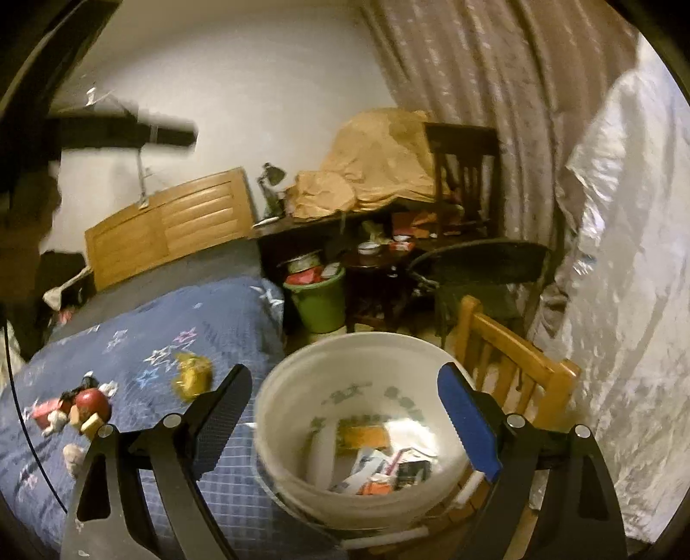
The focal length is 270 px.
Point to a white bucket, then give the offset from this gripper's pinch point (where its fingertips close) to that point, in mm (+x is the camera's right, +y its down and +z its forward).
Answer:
(302, 414), offset (-68, 144, 234)

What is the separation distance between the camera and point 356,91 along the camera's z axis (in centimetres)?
172.2

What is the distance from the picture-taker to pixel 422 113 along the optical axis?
1.311 m

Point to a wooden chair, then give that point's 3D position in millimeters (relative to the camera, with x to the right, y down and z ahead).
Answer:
[513, 366], at (255, 113, 339)

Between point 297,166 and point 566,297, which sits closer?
point 566,297

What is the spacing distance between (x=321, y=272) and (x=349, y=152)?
82.6cm

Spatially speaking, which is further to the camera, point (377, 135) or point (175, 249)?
point (175, 249)

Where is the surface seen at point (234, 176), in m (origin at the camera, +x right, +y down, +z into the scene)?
(-0.820, -0.848, 1.675)

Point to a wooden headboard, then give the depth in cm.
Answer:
(168, 224), 158.6 cm

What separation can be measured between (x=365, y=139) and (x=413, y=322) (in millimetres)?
1102

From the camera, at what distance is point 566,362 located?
0.236m

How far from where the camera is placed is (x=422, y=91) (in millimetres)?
1251

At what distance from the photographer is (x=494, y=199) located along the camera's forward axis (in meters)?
1.048

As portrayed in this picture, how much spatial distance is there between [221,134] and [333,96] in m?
0.922

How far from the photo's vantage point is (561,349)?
0.320 meters

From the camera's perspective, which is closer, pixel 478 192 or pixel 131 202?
pixel 478 192

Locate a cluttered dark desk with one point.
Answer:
[371,224]

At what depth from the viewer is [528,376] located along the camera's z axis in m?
0.302

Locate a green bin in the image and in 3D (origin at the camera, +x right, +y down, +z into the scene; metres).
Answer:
[321,302], at (-0.131, 0.047, 1.353)

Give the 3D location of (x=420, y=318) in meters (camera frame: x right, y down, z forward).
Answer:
(0.398, 0.142, 1.412)

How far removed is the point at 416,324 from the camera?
1375 millimetres

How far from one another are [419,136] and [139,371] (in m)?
1.621
